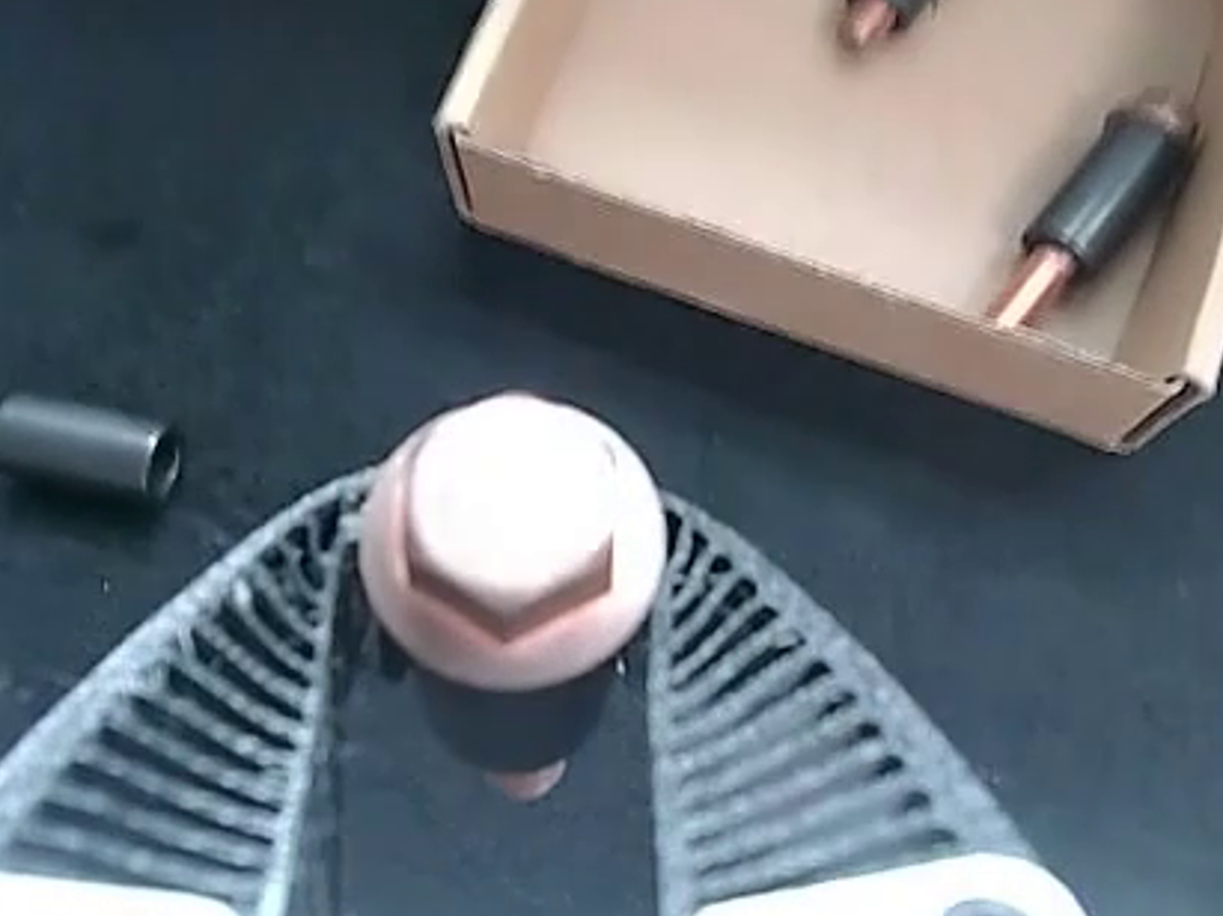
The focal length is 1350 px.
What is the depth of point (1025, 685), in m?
0.261
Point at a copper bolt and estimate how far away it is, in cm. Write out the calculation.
Location: (504, 551)
Opposite edges: (407, 651), (620, 438)
Apparent span = sqrt((620 - 407)^2 + (651 - 438)^2) = 301 px
True span: about 2.5 cm
Depth = focal length * true span / apparent span = 1350 * 2.5 / 301 = 11.2 cm
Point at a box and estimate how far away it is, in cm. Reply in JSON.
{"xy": [793, 269], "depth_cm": 25.6}
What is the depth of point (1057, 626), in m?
0.264
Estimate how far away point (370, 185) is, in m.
0.307
